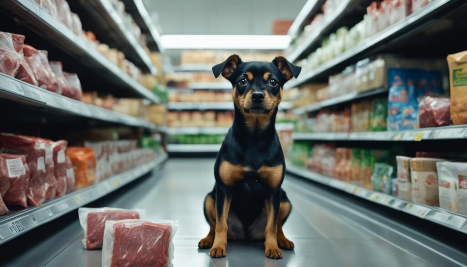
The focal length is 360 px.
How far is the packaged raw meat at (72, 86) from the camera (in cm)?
250.2
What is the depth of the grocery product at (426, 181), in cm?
218.0
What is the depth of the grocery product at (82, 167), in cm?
254.7
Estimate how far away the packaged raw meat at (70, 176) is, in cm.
234.0
